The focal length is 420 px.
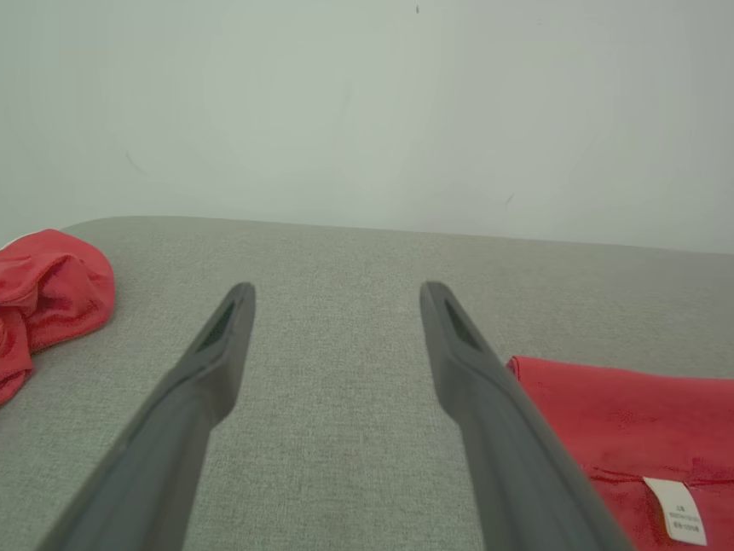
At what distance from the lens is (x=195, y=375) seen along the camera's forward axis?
0.07m

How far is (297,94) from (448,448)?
19.47 inches

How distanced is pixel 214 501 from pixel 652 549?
0.22 metres

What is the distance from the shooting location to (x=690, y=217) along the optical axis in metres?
0.69

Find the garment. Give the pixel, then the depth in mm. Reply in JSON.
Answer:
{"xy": [707, 420], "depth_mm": 246}

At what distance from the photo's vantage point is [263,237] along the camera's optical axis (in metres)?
0.44

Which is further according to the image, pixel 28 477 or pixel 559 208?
pixel 559 208

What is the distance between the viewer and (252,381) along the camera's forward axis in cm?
25.6

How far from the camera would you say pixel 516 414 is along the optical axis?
0.07 metres

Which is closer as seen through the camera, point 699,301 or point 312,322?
point 312,322

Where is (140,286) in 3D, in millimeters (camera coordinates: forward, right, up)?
(334, -194, -9)

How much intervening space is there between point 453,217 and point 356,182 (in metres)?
0.16

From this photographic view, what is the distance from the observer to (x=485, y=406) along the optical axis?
0.07 m

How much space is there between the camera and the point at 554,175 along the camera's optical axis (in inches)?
25.12

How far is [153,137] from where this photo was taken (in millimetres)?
569

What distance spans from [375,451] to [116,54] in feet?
1.95

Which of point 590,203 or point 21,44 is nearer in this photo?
point 21,44

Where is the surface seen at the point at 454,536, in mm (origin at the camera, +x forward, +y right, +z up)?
(198, 43, -127)
